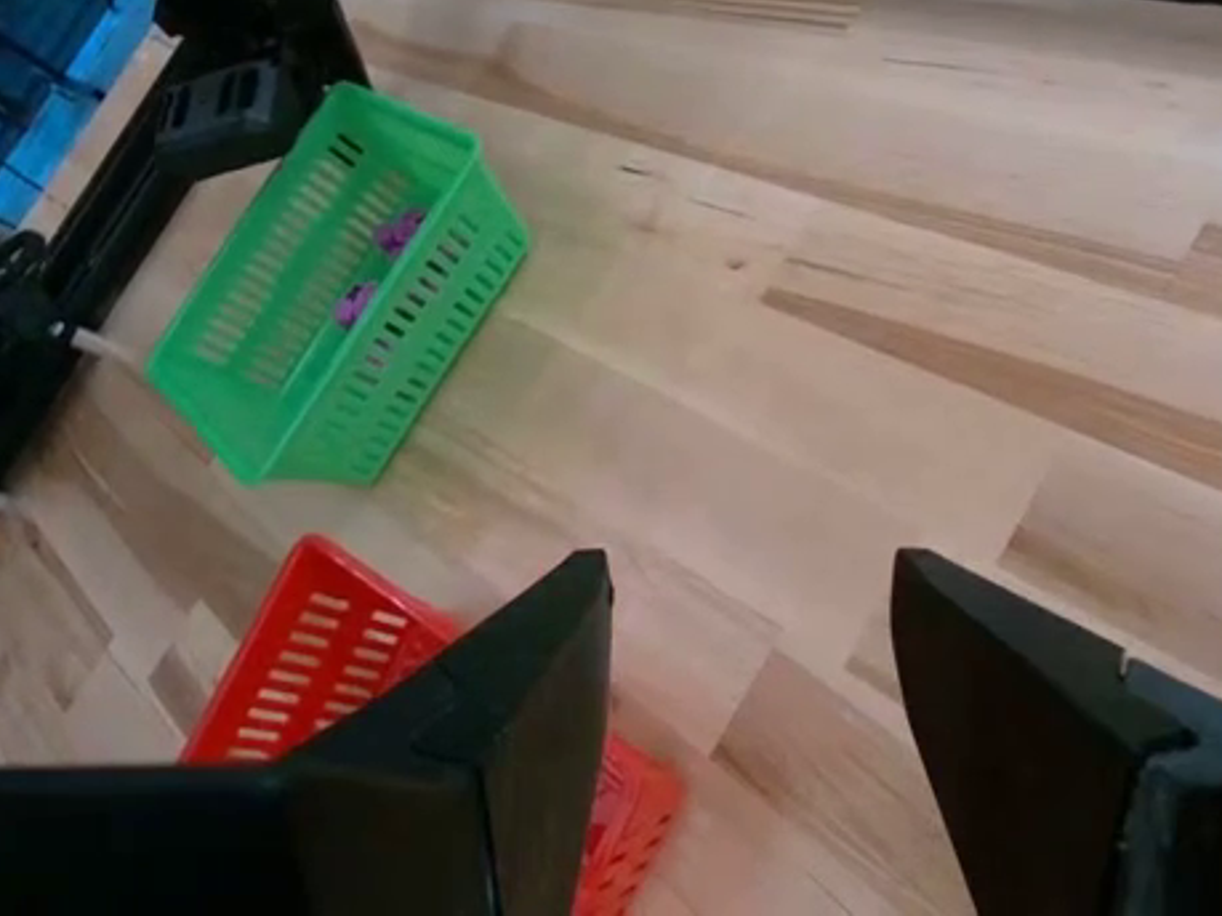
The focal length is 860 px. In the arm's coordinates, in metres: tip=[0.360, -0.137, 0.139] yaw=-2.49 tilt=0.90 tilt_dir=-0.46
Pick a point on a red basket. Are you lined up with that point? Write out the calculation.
Red basket: at (342, 637)
Where the gripper would land, going straight down: (994, 706)
Error right in the image ≈ -0.208 m
Error up in the image ≈ 0.030 m
Image right, in the arm's axes = (cos(yaw), sin(yaw)) = (cos(-2.49), sin(-2.49)) = (-0.795, -0.606)
Image up, in the arm's axes = (-sin(yaw), cos(yaw)) = (0.606, -0.795)
Move = error right × image right + error up × image up = -0.208 × (-0.795, -0.606) + 0.030 × (0.606, -0.795) = (0.184, 0.102) m
Goal = tip + move = (0.360, -0.137) + (0.184, 0.102) = (0.544, -0.035) m
Length of the move = √(0.184² + 0.102²) = 0.210 m
Lined up (within 0.02 m)? 0.210 ≥ 0.02, so no
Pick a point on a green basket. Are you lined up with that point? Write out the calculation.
Green basket: at (267, 347)
Where the gripper would land, going straight down: (994, 706)
Error right in the image ≈ -0.288 m
Error up in the image ≈ 0.168 m
Image right, in the arm's axes = (cos(yaw), sin(yaw)) = (cos(-2.49), sin(-2.49)) = (-0.795, -0.606)
Image up, in the arm's axes = (-sin(yaw), cos(yaw)) = (0.606, -0.795)
Move = error right × image right + error up × image up = -0.288 × (-0.795, -0.606) + 0.168 × (0.606, -0.795) = (0.331, 0.041) m
Goal = tip + move = (0.360, -0.137) + (0.331, 0.041) = (0.691, -0.096) m
Length of the move = √(0.331² + 0.041²) = 0.334 m
Lined up (within 0.02 m)? 0.334 ≥ 0.02, so no
